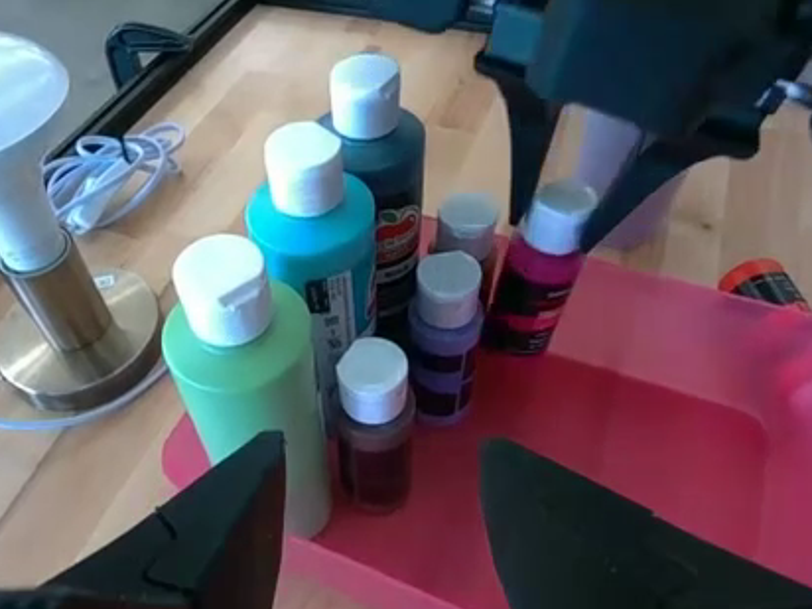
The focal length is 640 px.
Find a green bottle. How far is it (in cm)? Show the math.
Pixel: (237, 351)
Opposite edges: (180, 396), (313, 379)
Apparent size = sqrt((313 - 180)^2 + (396 - 379)^2) = 134 px
Physical size: about 4.3 cm
Distance = focal length * physical size / apparent size = 640 * 4.3 / 134 = 20.5 cm
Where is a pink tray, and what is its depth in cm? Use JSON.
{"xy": [688, 399], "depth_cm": 33.2}
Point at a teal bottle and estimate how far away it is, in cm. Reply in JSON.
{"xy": [312, 211], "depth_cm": 22.4}
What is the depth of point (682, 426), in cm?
32.3
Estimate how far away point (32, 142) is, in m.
0.25
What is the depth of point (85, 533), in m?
0.32
